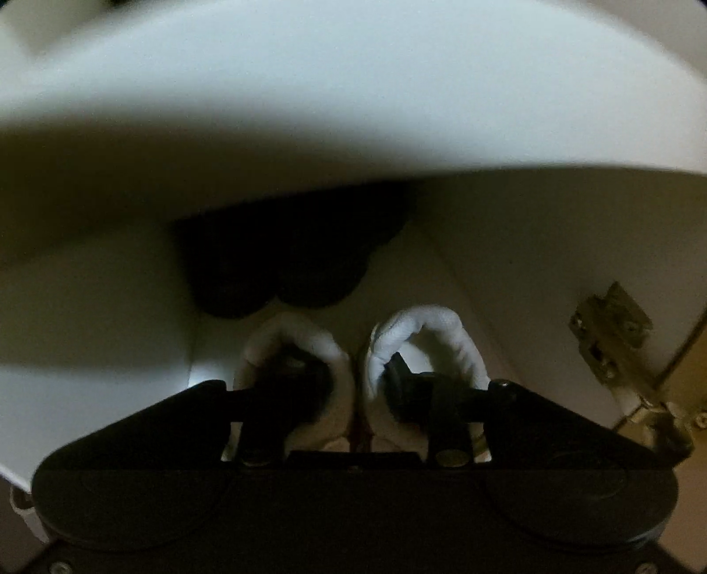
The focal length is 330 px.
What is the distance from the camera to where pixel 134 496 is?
40 mm

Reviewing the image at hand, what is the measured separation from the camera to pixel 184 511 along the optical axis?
41 millimetres

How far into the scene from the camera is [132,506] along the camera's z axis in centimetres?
3.8

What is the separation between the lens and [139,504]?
39mm
